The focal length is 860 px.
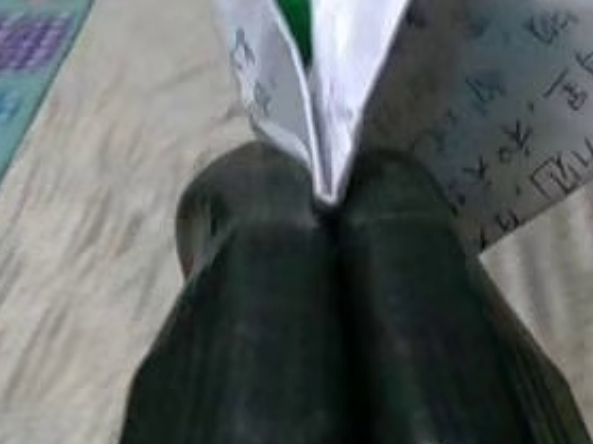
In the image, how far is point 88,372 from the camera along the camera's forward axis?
58.2 centimetres

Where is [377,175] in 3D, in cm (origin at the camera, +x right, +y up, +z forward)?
(0.8, 0.5, 8.4)

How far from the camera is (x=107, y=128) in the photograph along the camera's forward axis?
2.609 ft

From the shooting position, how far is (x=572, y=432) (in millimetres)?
68

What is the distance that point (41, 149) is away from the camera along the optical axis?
2.539 feet

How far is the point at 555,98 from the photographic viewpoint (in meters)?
0.107

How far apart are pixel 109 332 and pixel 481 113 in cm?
53.0

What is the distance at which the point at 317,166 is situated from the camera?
0.275 feet

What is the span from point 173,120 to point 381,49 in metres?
0.730

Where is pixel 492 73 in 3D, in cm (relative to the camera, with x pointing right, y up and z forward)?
(2.4, 1.8, 10.8)

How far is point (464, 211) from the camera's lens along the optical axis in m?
0.116

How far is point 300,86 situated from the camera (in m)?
0.089

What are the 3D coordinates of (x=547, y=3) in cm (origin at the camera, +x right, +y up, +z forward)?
(3.0, 2.6, 10.4)

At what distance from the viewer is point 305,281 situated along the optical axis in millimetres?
68

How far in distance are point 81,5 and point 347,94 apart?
960 millimetres
